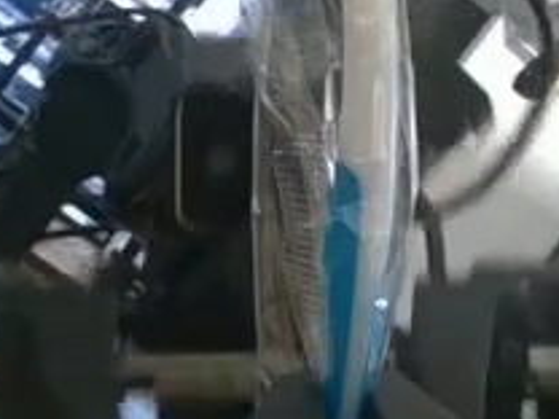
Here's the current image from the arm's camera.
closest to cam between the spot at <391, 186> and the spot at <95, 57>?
spot at <391, 186>
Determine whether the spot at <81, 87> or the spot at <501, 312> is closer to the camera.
spot at <501, 312>
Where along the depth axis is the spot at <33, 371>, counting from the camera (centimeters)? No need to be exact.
19
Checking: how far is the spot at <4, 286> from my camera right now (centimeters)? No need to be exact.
20
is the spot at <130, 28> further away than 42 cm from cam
Yes.
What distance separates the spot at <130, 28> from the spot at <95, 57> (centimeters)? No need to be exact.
3
